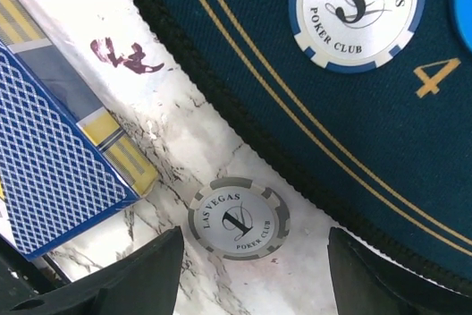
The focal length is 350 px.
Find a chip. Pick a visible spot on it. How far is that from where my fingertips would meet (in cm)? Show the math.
Where the fingertips would meet: at (254, 236), depth ~ 14.9 cm
Chip: at (351, 20), depth ~ 10.5 cm
Ahead = object depth - fingertip depth = 10.5 - 14.9 = -4.4 cm
Right of the fingertips ~ 3.1 cm
Down from the fingertips ~ -7.1 cm
Distance = sqrt(ahead**2 + right**2 + down**2) = sqrt((-4.4)**2 + 3.1**2 + (-7.1)**2) = 8.9 cm
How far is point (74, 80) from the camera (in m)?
0.121
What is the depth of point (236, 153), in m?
0.138
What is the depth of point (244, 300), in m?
0.179
